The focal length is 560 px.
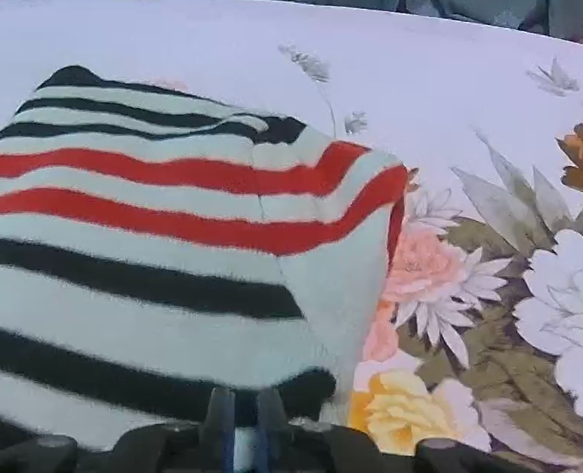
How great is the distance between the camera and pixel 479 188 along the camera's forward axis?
33.5cm

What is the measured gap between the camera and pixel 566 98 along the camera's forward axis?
43.3cm

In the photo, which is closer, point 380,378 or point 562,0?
point 380,378

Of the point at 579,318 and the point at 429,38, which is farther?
the point at 429,38

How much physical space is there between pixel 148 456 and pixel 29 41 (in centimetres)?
49.3

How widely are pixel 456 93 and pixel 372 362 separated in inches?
10.35

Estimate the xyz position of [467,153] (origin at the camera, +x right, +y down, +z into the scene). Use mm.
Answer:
(118, -56, 361)

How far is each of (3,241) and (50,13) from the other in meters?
0.404

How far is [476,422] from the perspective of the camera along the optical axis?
219 millimetres

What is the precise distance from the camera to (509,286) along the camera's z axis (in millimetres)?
277

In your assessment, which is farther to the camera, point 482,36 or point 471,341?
point 482,36

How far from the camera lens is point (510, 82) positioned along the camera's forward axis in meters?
0.444

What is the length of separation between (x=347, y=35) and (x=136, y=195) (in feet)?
1.039

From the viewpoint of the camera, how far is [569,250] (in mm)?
299

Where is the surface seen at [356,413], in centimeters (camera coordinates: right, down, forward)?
(2.7, 7.2, 22.1)

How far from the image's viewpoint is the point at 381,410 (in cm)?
22.3

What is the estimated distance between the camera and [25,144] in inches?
10.86

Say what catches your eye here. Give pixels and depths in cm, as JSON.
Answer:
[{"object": "white sheet", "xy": [523, 89], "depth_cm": 43.6}]
